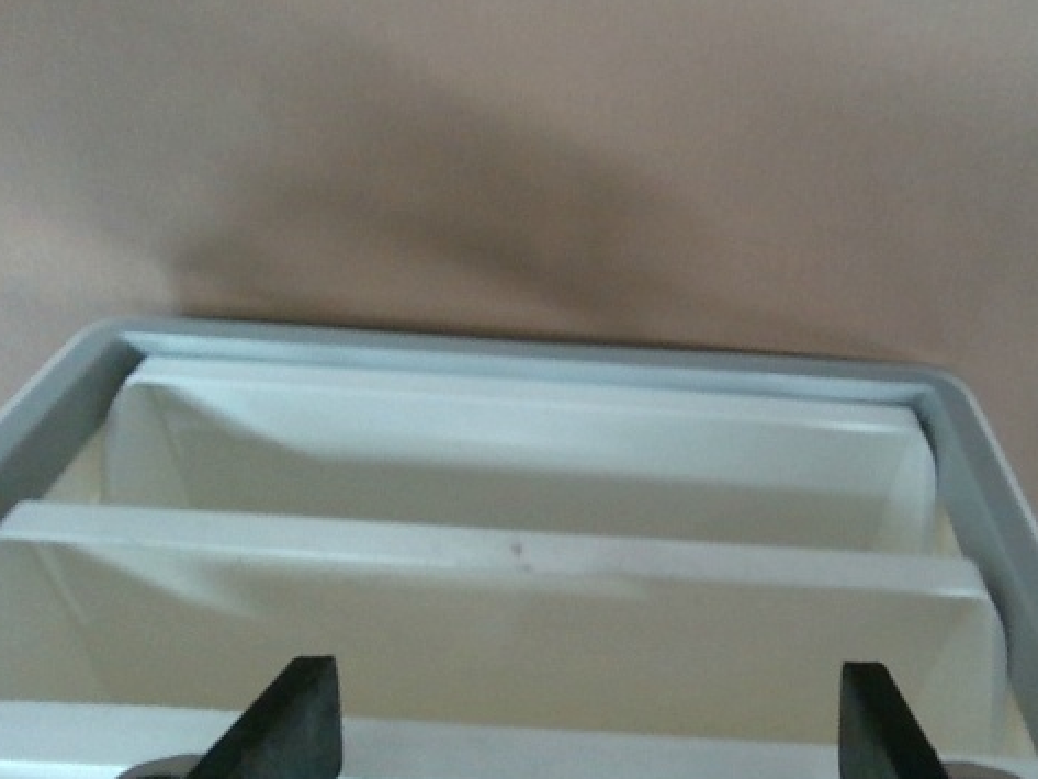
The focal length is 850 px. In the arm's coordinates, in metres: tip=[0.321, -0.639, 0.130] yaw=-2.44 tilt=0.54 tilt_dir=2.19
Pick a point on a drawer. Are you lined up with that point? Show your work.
Drawer: pixel (527, 576)
Going straight down, the gripper lands at: (631, 321)
Offset right in the image ≈ -0.021 m
Offset up in the image ≈ -0.016 m
Image right, in the arm's axes = (cos(yaw), sin(yaw)) = (cos(-2.44), sin(-2.44)) = (-0.764, -0.645)
Image up, in the arm's axes = (-sin(yaw), cos(yaw)) = (0.645, -0.764)
Move = offset right · image right + offset up · image up = -0.021 · (-0.764, -0.645) + (-0.016) · (0.645, -0.764) = (0.006, 0.026) m
New position = tip + move = (0.321, -0.639) + (0.006, 0.026) = (0.327, -0.613) m
Length of the move = √(0.006² + 0.026²) = 0.027 m
Lined up (within 0.02 m)? 0.027 ≥ 0.02, so no
